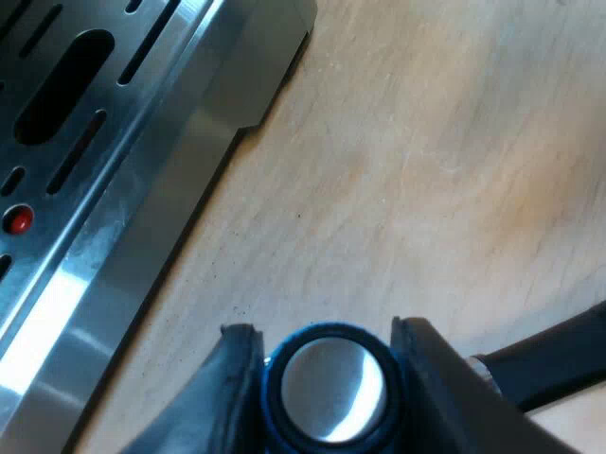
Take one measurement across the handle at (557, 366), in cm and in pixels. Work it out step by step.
True size ≈ 2.3 cm
Edge pixels: (542, 331), (570, 393)
Size in the image = √((570 − 542)² + (393 − 331)²) = 68 px
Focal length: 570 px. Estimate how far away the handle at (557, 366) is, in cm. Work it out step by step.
Depth = focal length × true size / size in the image = 570 × 2.3 / 68 = 19.3 cm
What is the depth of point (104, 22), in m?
0.225
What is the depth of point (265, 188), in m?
0.253
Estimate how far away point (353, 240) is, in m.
0.239
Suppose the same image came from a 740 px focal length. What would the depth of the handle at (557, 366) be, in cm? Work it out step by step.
Depth = focal length × true size / size in the image = 740 × 2.3 / 68 = 25.0 cm
